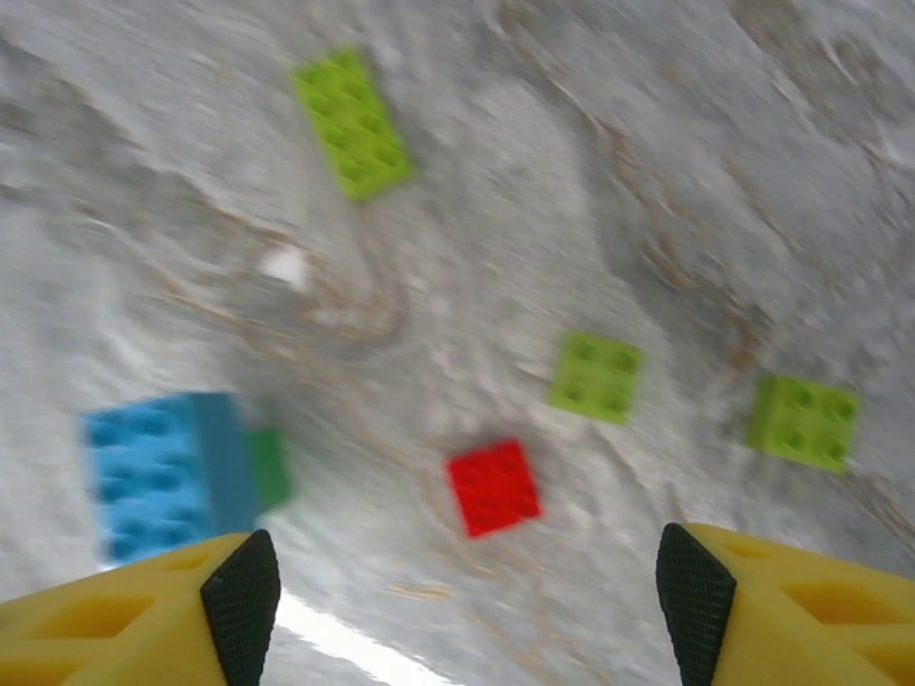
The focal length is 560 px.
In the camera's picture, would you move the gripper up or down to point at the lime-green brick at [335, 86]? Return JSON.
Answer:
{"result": "up"}
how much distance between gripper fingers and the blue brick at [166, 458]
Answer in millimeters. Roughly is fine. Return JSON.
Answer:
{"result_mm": 109}
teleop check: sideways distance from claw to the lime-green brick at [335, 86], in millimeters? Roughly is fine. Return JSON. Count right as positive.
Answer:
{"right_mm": -54}
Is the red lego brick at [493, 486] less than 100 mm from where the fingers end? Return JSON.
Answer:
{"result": false}
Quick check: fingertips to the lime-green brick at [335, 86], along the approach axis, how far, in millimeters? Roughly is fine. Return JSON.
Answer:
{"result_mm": 195}
